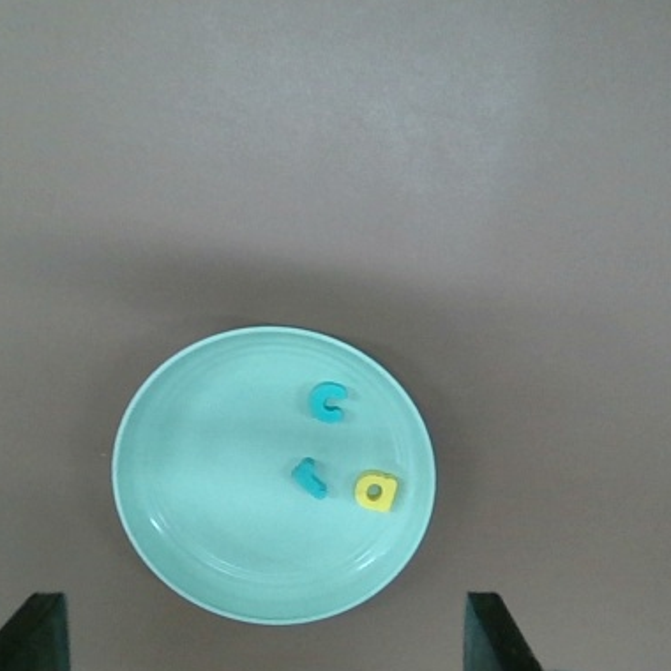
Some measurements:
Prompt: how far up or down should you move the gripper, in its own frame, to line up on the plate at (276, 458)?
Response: 1.2 inches down

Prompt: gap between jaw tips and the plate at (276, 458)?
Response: around 10.8 inches

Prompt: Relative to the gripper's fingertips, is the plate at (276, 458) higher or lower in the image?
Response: higher

